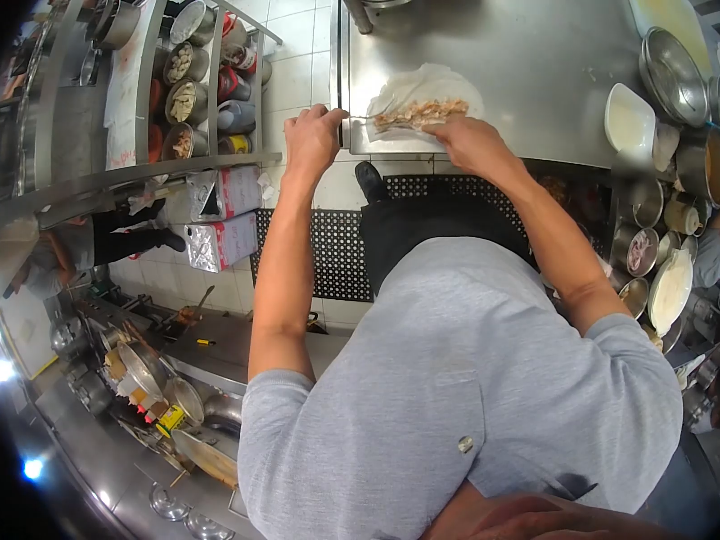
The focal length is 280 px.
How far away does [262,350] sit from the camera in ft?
1.048

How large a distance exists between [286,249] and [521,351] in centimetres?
30.0

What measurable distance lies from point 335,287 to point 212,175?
813 millimetres

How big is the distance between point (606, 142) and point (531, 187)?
31.5 cm

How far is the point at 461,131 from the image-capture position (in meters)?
0.310

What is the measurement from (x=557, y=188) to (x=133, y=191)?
173.1cm

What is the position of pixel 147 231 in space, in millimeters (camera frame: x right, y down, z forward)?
(-1500, -217, 1500)

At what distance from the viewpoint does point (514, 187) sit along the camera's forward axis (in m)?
0.296

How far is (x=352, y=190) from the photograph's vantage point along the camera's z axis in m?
1.268

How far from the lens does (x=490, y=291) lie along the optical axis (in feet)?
0.883

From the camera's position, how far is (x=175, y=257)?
5.561ft

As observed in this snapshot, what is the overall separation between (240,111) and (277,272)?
93.0 cm

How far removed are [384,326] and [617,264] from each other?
25.39 inches

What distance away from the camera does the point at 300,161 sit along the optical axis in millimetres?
362

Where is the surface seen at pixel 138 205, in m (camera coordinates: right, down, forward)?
(-1.025, -0.255, 0.935)

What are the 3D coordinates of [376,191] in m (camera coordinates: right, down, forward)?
(0.073, -0.357, 1.233)

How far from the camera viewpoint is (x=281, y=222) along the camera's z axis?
367mm

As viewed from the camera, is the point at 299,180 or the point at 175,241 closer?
the point at 299,180

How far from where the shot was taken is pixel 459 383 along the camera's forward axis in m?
0.193
